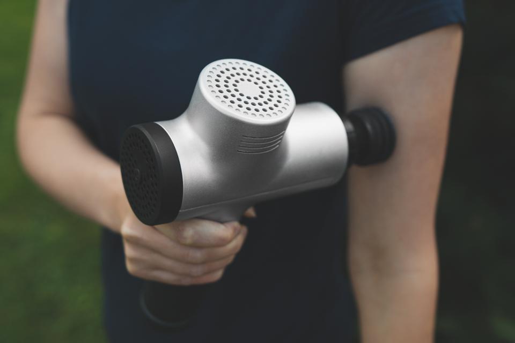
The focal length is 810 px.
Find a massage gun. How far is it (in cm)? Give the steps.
Position in the image: (238, 159)
Edge pixels: (137, 215), (375, 108)
Size in the image = sqrt((375 - 137)^2 + (215 - 108)^2) = 261 px
Physical size: about 16.0 cm
Depth = focal length * physical size / size in the image = 810 * 16.0 / 261 = 49.7 cm
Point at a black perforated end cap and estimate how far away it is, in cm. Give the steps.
Position in the image: (151, 174)
Edge pixels: (142, 124), (160, 223)
Size in the image = sqrt((160 - 142)^2 + (223 - 124)^2) = 101 px
Physical size: about 6.0 cm
Depth = focal length * physical size / size in the image = 810 * 6.0 / 101 = 48.1 cm
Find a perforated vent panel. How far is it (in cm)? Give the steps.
Position in the image: (248, 89)
Edge pixels: (203, 72), (294, 106)
Size in the image = sqrt((294 - 203)^2 + (106 - 72)^2) = 97 px
Physical size: about 5.8 cm
Depth = focal length * physical size / size in the image = 810 * 5.8 / 97 = 48.4 cm
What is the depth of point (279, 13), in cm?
54.9
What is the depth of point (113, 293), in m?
0.703
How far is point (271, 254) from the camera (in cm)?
64.9
